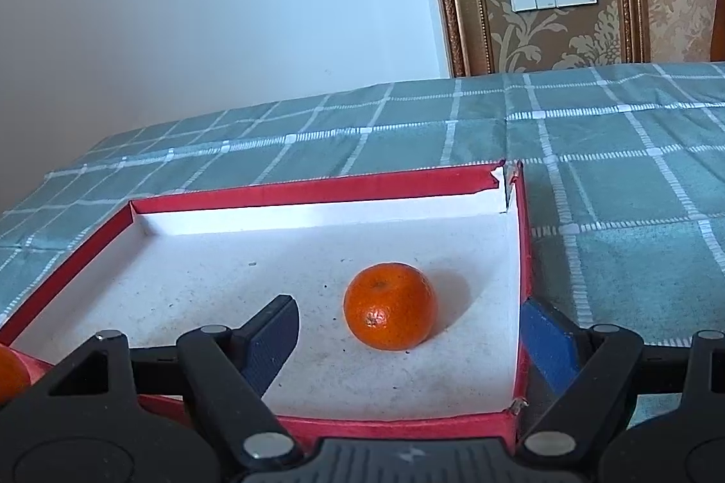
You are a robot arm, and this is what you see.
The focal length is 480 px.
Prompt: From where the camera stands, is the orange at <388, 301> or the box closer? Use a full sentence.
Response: Out of the orange at <388, 301> and the box, closest to the camera is the orange.

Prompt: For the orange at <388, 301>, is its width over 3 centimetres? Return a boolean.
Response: True

